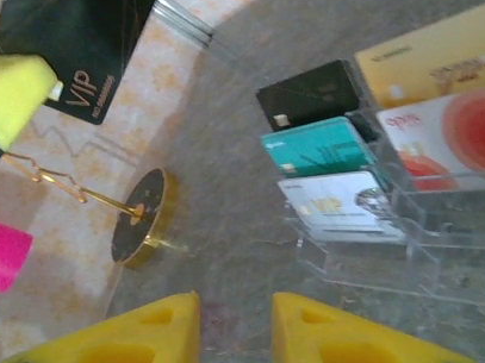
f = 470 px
Q1. Which one, the black VIP card at (82, 12) or the red-and-white card at (482, 132), is farther from the gripper's fingertips?
A. the black VIP card B. the red-and-white card
A1. B

Q2. For moving the pale grey card at (339, 200) to the red-and-white card at (482, 132), state the direction in the image: up or down.
A. down B. up
A2. B

Q3. in this photo, which way does the red-and-white card at (482, 132) have to slide to end up at the teal card at (321, 148): right or left?
A. right B. left
A3. B

Q4. Judging by depth from the camera, is the black VIP card at (82, 12) farther or closer than the pale grey card at (339, 200)?
A. farther B. closer
A4. B

Q5. Which way, left or right, should the gold card at (446, 55) be dragged across the image to reach the teal card at (321, 148)?
A. left B. right
A5. A

Q6. If the red-and-white card at (482, 132) were picked up and set down at the pale grey card at (339, 200), which way would it have moved across the image: left or right?
A. left B. right
A6. A

Q7. Looking from the black VIP card at (82, 12) in the image, is the teal card at (321, 148) up or down?
A. up B. down
A7. B

